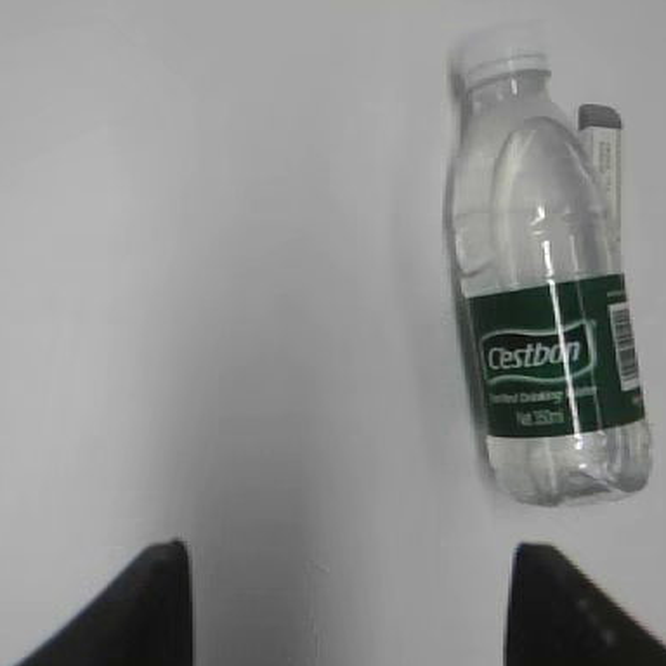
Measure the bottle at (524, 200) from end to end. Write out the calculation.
Real size ≈ 17.8 cm
Edges: (496, 30), (576, 502)
Size in pixels = √((576 − 496)² + (502 − 30)²) = 479 px
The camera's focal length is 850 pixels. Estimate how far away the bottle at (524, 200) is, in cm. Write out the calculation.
Depth = focal length × real size / size in pixels = 850 × 17.8 / 479 = 31.6 cm
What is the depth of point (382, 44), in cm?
33.9
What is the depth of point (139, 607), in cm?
9.7
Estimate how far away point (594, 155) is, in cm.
34.8
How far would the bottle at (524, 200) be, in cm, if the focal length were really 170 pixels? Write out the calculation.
Depth = focal length × real size / size in pixels = 170 × 17.8 / 479 = 6.3 cm
